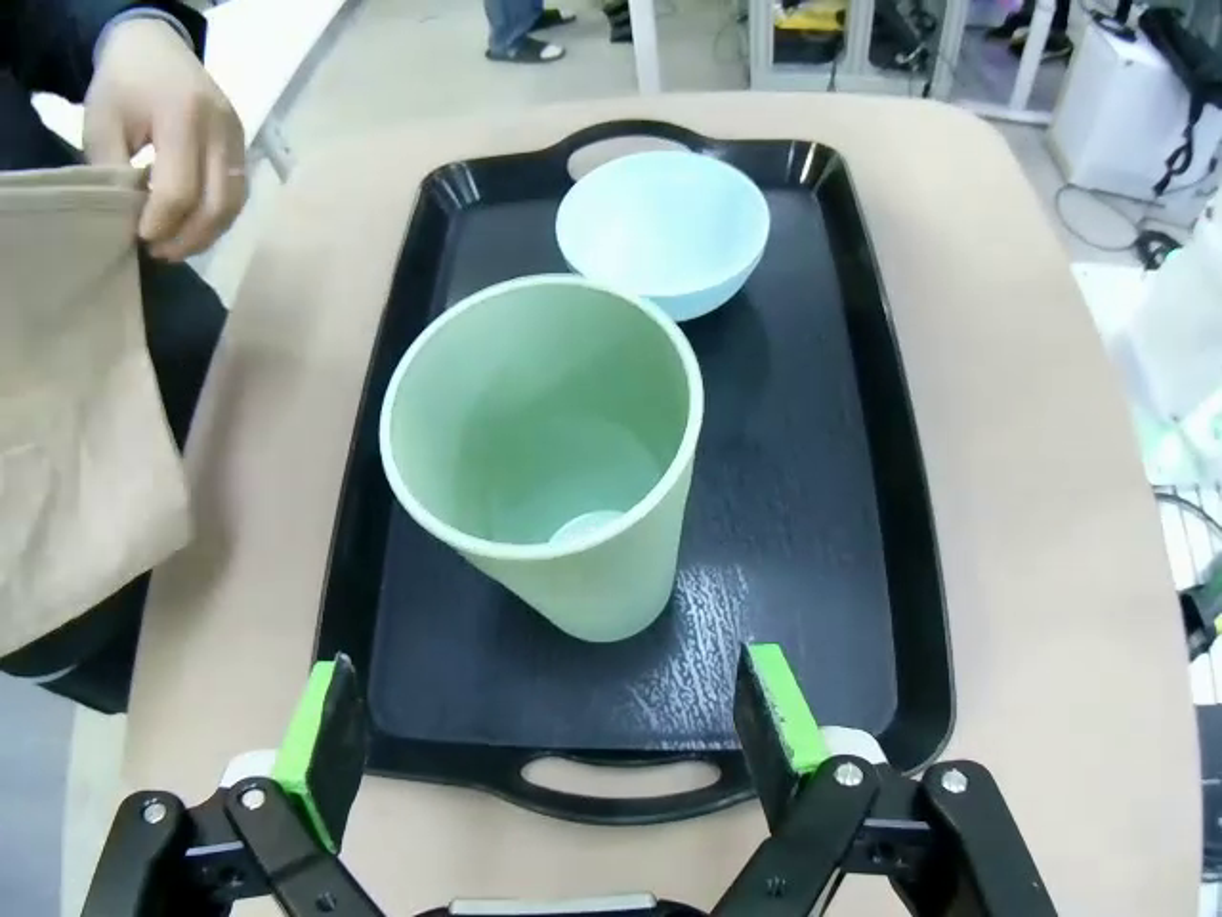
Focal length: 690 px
To hold on to the black tray near (x=812, y=442) for as long as possible while panning, which way should the camera go, left or right?
=> Right.
If held right in front of the wrist camera, which would block less of the view, the pale green cup or the black tray near (x=812, y=442)?
=> The pale green cup.
In the sentence 'the pale green cup is ___ than the black tray near (x=812, y=442)', which word makes the sentence false, smaller or bigger?
=> Bigger.
